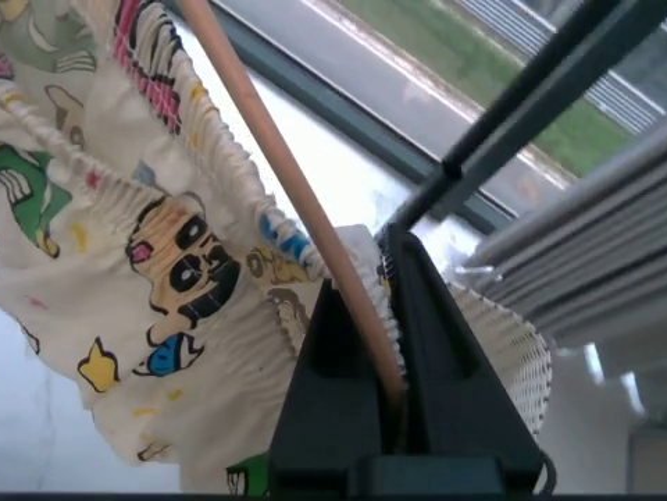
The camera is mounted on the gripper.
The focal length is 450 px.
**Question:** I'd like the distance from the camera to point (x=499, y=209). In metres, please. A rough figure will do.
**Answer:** Looks like 1.4 meters.

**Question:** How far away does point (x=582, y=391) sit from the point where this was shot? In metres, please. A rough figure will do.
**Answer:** Close to 1.4 meters.

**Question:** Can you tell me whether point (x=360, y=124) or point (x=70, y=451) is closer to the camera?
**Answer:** Point (x=70, y=451).

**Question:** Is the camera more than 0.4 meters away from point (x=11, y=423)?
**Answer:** yes

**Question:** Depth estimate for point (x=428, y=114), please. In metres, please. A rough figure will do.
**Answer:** Point (x=428, y=114) sits about 1.2 meters away.

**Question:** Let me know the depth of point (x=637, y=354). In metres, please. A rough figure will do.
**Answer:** I'd say 1.4 meters.

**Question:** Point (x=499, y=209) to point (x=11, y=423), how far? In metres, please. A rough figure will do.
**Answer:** The distance is about 1.3 meters.

